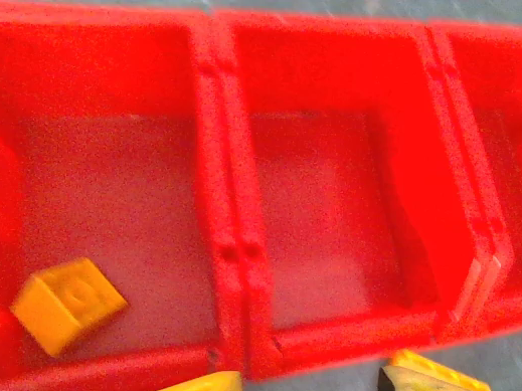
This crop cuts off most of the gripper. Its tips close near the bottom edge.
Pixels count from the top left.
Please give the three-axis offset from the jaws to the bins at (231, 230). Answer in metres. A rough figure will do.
left by 0.03 / up by 0.00 / forward by 0.08
